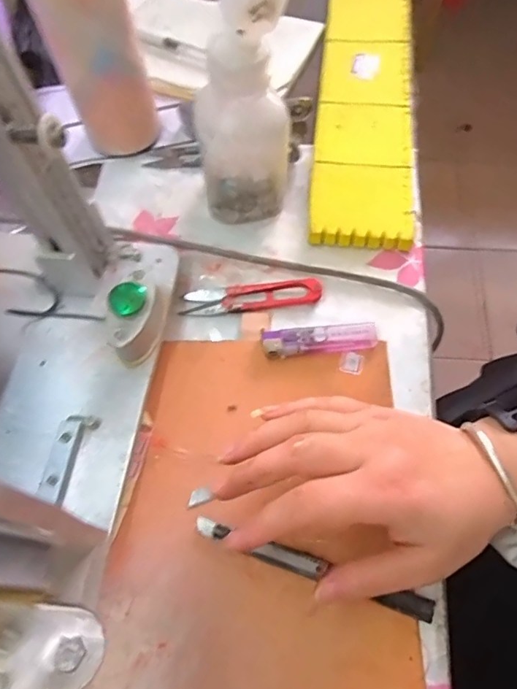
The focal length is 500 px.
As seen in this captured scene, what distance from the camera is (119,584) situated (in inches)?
11.23

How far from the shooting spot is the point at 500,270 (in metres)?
1.129

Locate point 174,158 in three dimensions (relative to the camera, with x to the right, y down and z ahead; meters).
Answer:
(-0.072, -0.160, 0.436)

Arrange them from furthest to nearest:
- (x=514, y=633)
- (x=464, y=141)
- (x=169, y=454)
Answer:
(x=464, y=141) → (x=514, y=633) → (x=169, y=454)

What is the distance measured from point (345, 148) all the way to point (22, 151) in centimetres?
25.6

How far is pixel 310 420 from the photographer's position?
0.266 m

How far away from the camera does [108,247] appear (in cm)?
36.3

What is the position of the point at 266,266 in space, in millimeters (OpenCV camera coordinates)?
(6, -58, 375)

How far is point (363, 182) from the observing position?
398 mm

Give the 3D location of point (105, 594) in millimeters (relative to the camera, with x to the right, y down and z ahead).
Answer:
(-85, 140, 283)

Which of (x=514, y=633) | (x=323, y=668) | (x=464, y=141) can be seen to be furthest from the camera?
(x=464, y=141)

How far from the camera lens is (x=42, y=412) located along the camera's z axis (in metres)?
0.314

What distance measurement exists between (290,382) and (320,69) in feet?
1.012

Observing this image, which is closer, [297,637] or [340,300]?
[297,637]

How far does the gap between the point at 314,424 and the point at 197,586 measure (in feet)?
0.370

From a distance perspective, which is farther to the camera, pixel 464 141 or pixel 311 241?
pixel 464 141

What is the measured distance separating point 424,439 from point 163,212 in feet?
0.891

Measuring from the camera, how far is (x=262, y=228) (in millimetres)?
398

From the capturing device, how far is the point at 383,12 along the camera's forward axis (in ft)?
1.623

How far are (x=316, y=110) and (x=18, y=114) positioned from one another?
0.268m

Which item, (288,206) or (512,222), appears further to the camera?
(512,222)

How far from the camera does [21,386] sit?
0.323 m

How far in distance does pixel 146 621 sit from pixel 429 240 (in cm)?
131.2
